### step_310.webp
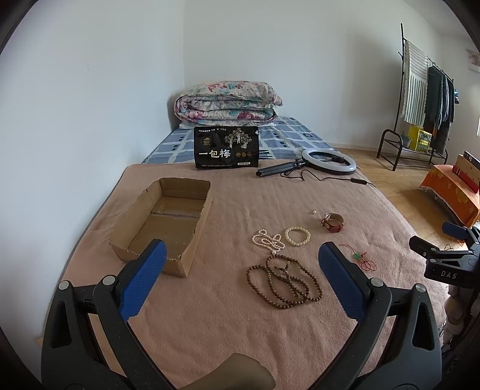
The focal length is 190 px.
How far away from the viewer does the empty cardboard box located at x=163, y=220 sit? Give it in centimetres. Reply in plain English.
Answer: From the viewpoint of this photo, the empty cardboard box located at x=163, y=220 is 43.3 cm away.
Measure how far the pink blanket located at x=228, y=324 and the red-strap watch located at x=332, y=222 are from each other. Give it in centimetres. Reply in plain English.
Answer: The distance separating the pink blanket located at x=228, y=324 and the red-strap watch located at x=332, y=222 is roughly 34.7 cm.
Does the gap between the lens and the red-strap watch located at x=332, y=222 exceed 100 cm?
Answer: Nope.
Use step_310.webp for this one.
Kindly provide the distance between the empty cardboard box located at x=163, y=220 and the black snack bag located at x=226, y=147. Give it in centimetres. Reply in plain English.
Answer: The distance of the empty cardboard box located at x=163, y=220 from the black snack bag located at x=226, y=147 is about 35.0 cm.
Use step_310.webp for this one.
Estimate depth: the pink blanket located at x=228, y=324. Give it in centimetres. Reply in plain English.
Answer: The pink blanket located at x=228, y=324 lies at roughly 23.9 cm from the camera.
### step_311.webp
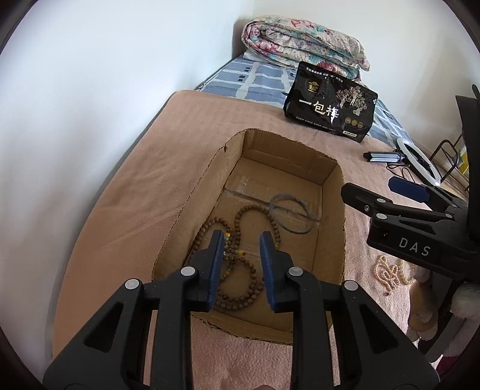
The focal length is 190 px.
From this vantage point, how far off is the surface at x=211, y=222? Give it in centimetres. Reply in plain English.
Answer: The z-distance from the camera to the surface at x=211, y=222 is 23.8 cm.
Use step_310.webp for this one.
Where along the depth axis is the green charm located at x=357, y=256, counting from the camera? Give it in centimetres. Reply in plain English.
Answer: The z-distance from the camera to the green charm located at x=357, y=256 is 33.8 cm.
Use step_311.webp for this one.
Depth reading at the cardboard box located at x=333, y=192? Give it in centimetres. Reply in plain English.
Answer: The cardboard box located at x=333, y=192 has a depth from the camera of 25.4 cm.
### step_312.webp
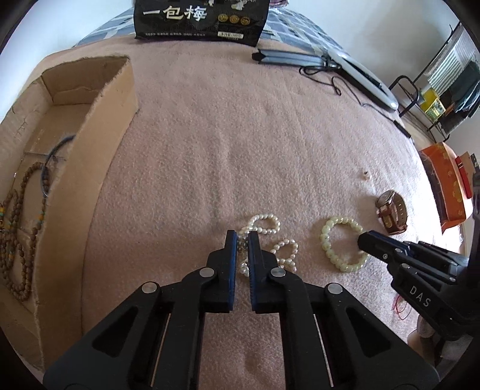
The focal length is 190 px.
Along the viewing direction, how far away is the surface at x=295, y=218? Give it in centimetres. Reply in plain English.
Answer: The distance between the lens and the surface at x=295, y=218 is 15.3 cm.
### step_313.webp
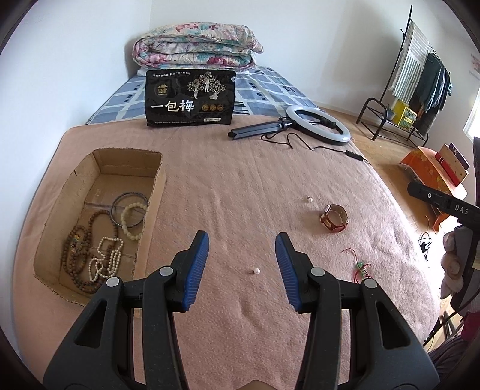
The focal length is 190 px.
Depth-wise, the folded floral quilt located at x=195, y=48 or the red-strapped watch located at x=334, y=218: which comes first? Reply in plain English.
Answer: Measured from the camera, the closer of the folded floral quilt located at x=195, y=48 and the red-strapped watch located at x=334, y=218 is the red-strapped watch.
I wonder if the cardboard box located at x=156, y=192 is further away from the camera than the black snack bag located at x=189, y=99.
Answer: Nope.
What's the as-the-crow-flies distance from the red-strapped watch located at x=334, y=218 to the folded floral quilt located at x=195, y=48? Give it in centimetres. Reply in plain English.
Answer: A string stretched from the red-strapped watch located at x=334, y=218 to the folded floral quilt located at x=195, y=48 would measure 105.2 cm.
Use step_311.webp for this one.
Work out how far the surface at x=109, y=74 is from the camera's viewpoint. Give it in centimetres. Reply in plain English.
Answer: The photo places the surface at x=109, y=74 at a depth of 19.9 cm.
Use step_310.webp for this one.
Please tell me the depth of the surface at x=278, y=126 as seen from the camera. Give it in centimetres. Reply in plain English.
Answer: The surface at x=278, y=126 appears at a camera distance of 133.2 cm.
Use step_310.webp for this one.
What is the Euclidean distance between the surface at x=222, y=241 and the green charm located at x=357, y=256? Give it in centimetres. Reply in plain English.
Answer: The surface at x=222, y=241 and the green charm located at x=357, y=256 are 31.1 cm apart.
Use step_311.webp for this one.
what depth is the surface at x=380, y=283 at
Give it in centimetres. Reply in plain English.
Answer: The depth of the surface at x=380, y=283 is 20.3 cm.
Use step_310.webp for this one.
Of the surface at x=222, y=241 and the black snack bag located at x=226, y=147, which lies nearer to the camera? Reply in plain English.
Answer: Checking the surface at x=222, y=241 against the black snack bag located at x=226, y=147, the one with less depth is the surface at x=222, y=241.
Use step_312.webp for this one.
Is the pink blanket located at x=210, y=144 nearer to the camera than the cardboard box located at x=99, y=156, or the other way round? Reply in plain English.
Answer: Of the cardboard box located at x=99, y=156 and the pink blanket located at x=210, y=144, nearest the camera position is the cardboard box.
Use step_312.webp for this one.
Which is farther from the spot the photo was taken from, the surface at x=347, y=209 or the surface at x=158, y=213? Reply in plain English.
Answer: Of the surface at x=347, y=209 and the surface at x=158, y=213, the more distant from the viewpoint is the surface at x=347, y=209.
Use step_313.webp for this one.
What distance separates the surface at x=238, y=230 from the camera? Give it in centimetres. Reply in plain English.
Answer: The distance from the camera to the surface at x=238, y=230 is 28.7 cm.
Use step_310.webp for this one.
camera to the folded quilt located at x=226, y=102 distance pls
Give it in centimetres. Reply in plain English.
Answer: The range from the camera to the folded quilt located at x=226, y=102 is 116.5 cm.
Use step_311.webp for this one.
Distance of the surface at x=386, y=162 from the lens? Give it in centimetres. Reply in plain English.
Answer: The range from the camera to the surface at x=386, y=162 is 39.7 cm.
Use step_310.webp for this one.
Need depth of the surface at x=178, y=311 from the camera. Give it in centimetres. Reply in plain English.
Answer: Measured from the camera, the surface at x=178, y=311 is 25.3 cm away.
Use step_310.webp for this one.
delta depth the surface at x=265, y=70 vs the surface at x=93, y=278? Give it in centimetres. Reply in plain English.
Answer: The front-to-back separation from the surface at x=93, y=278 back to the surface at x=265, y=70 is 117.7 cm.
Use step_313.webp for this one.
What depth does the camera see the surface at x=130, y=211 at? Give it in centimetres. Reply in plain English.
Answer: The distance between the lens and the surface at x=130, y=211 is 26.7 cm.
